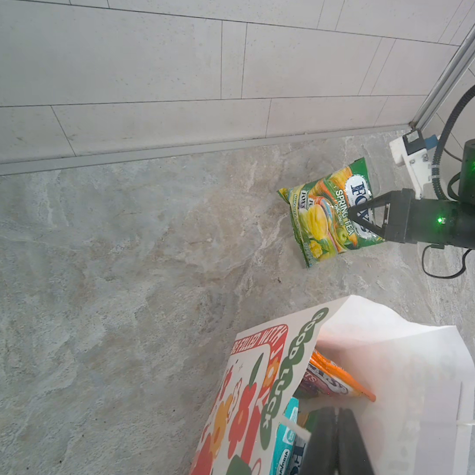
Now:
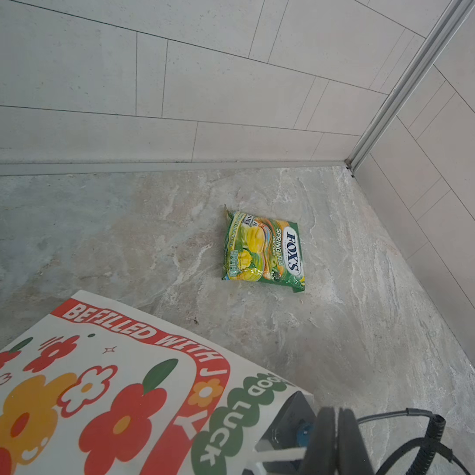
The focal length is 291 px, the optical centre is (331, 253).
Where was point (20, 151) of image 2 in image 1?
[137, 139]
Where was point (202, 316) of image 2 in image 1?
[284, 276]
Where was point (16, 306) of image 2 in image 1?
[149, 265]
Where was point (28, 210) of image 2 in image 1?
[148, 189]
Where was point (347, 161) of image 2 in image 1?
[411, 124]
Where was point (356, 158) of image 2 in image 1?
[421, 120]
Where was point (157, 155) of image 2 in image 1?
[238, 133]
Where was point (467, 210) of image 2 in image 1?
out of view
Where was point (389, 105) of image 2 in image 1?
[459, 57]
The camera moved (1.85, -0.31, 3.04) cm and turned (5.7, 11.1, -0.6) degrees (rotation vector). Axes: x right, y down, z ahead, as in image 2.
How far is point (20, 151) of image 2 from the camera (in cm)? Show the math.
Same point in image 1: (137, 139)
Lens distortion: small, but non-square pixels can throw off triangulation
Depth: about 41.2 cm
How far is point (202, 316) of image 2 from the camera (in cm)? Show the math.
Same point in image 1: (284, 276)
Lens distortion: small, but non-square pixels can throw off triangulation
Depth: about 43.1 cm
